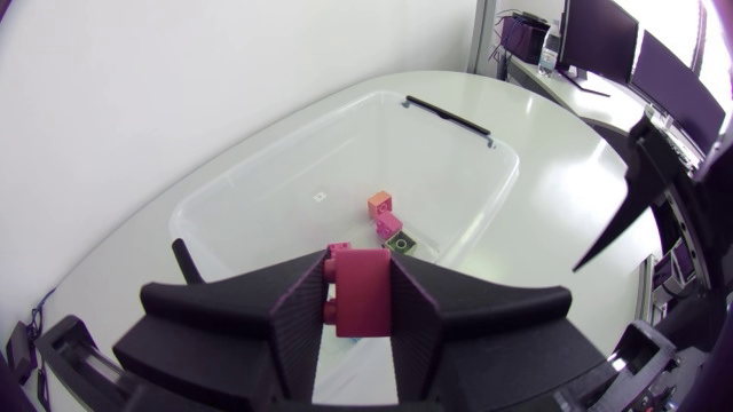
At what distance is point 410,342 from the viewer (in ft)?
0.19

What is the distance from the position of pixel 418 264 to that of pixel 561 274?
15.20 inches

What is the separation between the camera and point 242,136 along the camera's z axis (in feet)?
1.83

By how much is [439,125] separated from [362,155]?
0.344 feet

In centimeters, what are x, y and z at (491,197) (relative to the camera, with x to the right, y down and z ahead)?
(10.5, 0.8, 18.0)

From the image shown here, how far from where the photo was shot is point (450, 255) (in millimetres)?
151

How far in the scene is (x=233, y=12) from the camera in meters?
0.38

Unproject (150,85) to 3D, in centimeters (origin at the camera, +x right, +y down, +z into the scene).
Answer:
(-37.4, -18.5, 33.7)

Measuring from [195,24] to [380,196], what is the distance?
457mm

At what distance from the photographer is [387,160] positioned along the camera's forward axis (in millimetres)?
353

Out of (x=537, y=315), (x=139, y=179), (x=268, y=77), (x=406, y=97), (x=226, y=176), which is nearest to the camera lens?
(x=537, y=315)

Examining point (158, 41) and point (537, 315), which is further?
point (158, 41)

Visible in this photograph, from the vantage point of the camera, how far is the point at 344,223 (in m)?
0.36

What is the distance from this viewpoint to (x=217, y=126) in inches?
19.52

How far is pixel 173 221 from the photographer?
6.87 inches

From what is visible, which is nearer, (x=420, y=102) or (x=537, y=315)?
(x=537, y=315)

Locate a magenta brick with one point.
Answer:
[364, 300]

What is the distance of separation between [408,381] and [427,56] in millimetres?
1115
